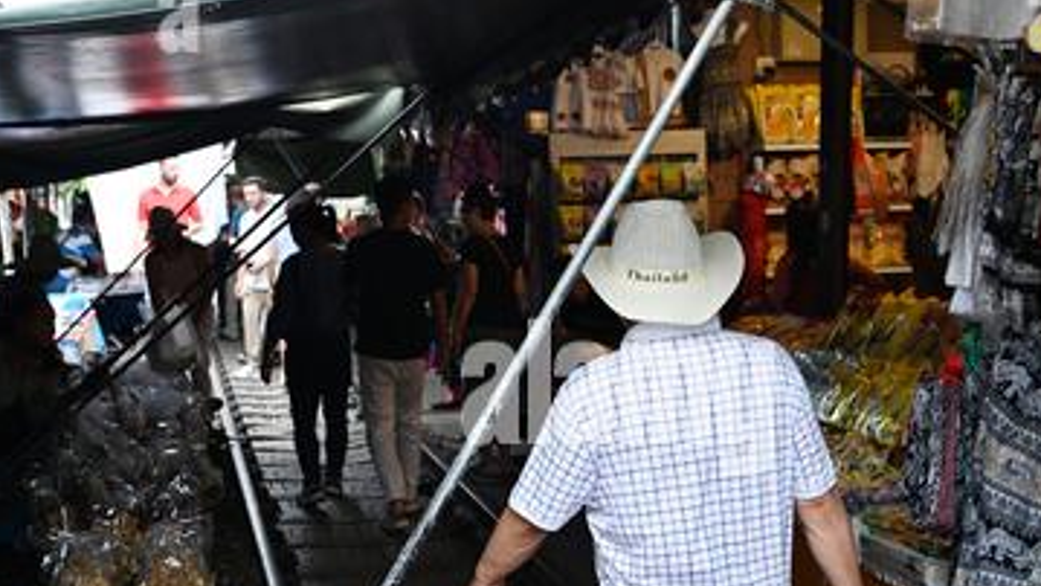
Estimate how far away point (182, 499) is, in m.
7.113
